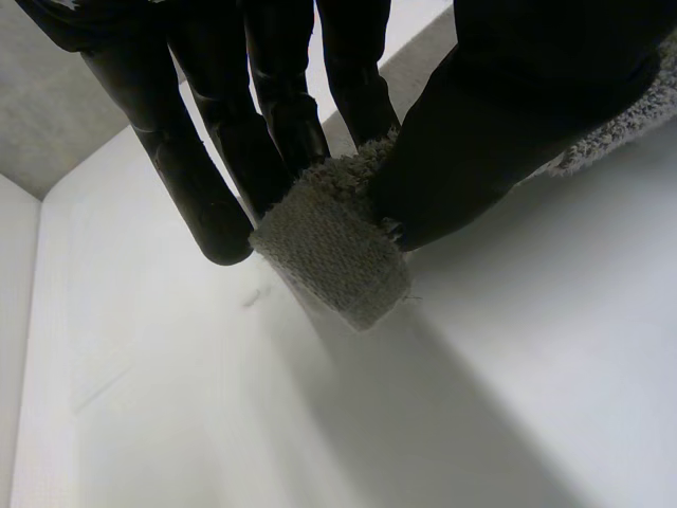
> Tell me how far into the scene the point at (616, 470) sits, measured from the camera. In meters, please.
0.179
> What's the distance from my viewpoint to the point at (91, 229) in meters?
0.553
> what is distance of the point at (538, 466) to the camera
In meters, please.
0.191
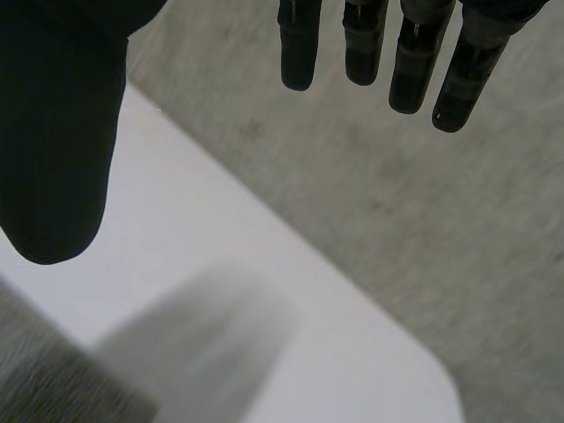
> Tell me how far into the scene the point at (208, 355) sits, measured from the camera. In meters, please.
0.335
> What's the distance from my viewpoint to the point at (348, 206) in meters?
0.545
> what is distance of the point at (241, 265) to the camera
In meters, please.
0.446
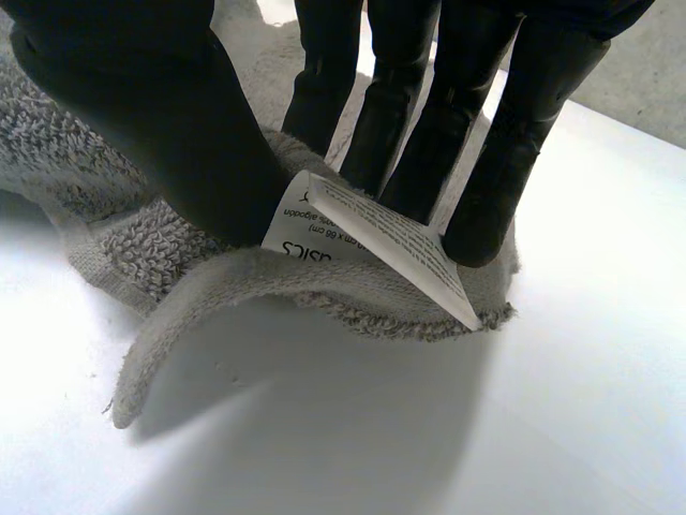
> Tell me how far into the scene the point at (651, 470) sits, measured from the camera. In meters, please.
0.242
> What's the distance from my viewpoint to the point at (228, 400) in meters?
0.214
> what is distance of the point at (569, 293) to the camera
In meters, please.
0.315
